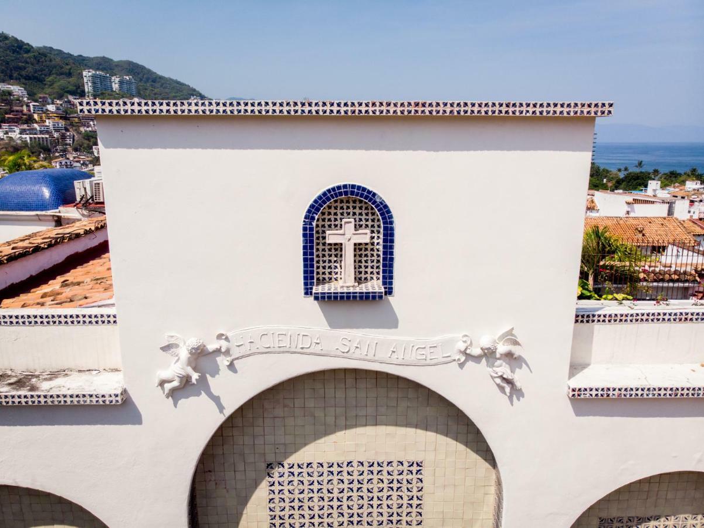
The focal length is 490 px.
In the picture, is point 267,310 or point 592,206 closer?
point 267,310

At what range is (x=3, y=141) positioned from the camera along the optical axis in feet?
210

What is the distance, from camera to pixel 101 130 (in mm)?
4218

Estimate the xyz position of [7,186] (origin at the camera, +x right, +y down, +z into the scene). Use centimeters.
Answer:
(-1060, -239, 1503)

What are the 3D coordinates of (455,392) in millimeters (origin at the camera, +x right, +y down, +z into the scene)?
(1020, 1263, 4817)

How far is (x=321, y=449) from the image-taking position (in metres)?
5.30

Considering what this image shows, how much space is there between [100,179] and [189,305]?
474 inches

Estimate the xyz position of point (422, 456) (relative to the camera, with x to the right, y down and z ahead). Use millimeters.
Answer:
(766, 2100, 5344)

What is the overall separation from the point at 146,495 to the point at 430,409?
304 cm

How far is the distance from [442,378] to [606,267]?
365 cm

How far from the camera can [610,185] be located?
182 ft

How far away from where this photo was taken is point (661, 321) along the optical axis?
5064mm

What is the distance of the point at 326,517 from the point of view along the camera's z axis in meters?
5.45

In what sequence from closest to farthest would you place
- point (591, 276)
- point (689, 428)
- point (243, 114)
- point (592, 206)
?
point (243, 114) → point (689, 428) → point (591, 276) → point (592, 206)

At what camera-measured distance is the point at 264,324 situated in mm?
4644

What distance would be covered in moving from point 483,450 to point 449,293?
6.42ft

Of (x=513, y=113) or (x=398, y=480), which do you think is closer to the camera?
(x=513, y=113)

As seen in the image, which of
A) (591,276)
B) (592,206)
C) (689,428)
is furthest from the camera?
(592,206)

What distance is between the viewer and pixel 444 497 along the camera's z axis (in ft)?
17.8

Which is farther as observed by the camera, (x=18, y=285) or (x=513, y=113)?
(x=18, y=285)

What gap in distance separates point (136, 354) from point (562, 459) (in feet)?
14.4

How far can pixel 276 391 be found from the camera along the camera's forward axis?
514cm

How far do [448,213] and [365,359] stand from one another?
1.60 meters
